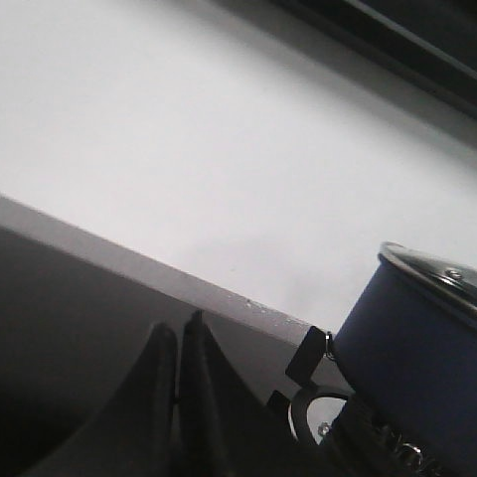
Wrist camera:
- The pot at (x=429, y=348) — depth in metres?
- Somewhere near 0.292 meters.
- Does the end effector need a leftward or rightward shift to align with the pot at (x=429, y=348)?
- The answer is right.
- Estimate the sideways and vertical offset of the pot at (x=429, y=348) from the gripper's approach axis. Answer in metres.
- Shift 0.149 meters to the right and 0.102 meters down.
